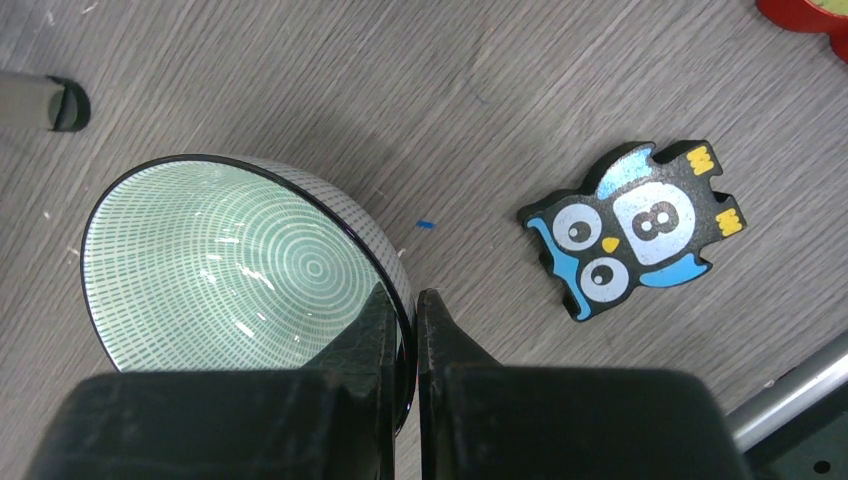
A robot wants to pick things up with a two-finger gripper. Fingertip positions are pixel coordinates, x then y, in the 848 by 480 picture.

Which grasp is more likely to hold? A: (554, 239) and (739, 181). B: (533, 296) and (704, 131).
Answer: B

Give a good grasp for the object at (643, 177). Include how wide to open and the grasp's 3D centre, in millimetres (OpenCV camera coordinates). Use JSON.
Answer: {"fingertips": [[578, 135], [661, 304]], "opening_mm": 77, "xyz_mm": [80, -9, 169]}

